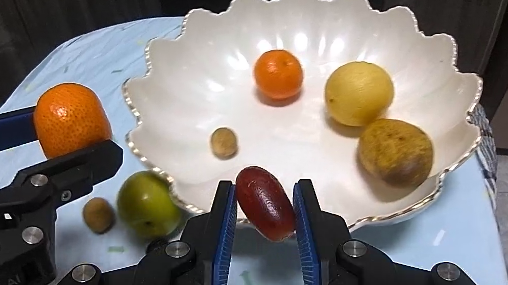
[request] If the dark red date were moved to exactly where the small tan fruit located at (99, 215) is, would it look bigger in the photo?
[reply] no
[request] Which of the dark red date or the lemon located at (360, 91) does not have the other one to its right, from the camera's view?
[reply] the lemon
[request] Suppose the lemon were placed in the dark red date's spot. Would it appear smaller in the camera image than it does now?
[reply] no
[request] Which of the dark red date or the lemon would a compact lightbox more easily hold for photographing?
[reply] the dark red date
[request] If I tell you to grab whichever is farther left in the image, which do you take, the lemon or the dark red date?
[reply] the dark red date
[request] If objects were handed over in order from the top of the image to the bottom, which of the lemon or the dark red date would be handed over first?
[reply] the lemon
